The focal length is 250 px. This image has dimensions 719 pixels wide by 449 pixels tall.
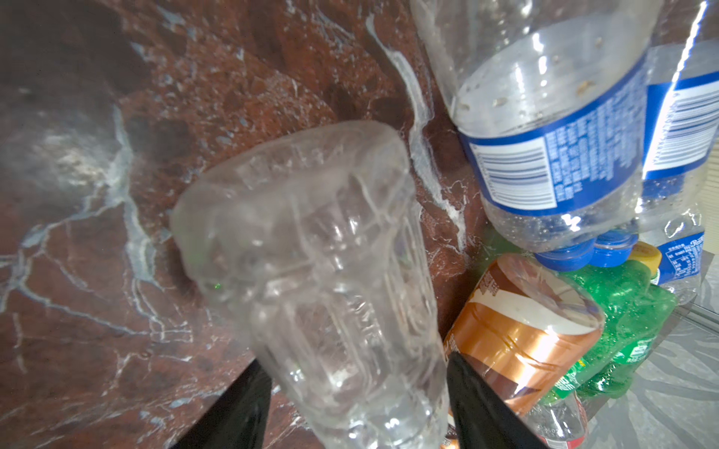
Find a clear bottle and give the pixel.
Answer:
[311, 253]

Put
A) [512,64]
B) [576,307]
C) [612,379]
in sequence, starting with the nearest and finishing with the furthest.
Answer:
[512,64], [576,307], [612,379]

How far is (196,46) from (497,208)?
126 mm

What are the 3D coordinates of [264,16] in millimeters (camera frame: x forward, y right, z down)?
(79, -29, -61)

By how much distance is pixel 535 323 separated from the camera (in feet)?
0.414

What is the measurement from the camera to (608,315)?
6.69 inches

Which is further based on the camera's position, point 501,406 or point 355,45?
point 355,45

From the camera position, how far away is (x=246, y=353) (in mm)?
121

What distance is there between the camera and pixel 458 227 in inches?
5.98

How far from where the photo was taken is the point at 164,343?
103 millimetres

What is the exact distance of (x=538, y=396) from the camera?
0.138 metres

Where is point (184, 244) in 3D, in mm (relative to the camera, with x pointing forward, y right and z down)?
(90, -62, 7)

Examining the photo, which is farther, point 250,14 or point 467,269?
point 467,269

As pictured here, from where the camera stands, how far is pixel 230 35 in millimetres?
78

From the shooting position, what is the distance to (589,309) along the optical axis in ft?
0.423

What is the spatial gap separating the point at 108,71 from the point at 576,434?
0.375m

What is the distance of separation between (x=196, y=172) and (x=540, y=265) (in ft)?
0.582

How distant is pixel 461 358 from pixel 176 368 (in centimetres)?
11.8
